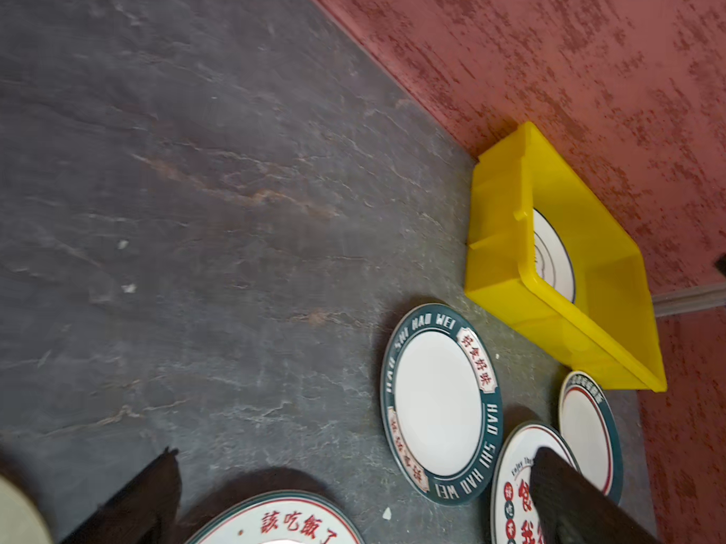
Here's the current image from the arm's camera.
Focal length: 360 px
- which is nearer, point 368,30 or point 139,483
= point 139,483
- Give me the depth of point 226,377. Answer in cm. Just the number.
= 26
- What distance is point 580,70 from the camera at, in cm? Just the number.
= 47
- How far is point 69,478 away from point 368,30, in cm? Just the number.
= 54
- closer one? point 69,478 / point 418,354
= point 69,478
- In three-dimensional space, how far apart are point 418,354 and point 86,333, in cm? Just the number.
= 28
